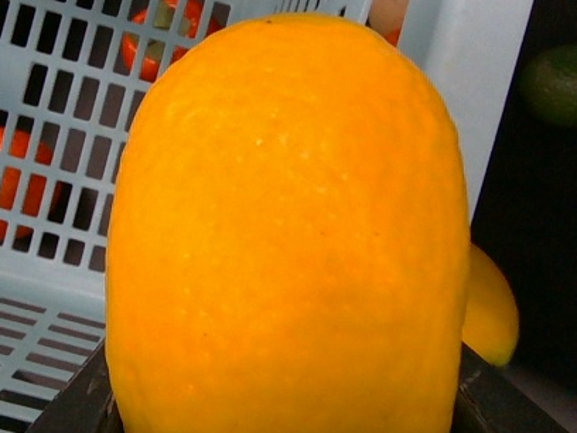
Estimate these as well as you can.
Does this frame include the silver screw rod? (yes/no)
No
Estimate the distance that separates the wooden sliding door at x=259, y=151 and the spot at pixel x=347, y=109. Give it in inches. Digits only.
No wooden sliding door in view
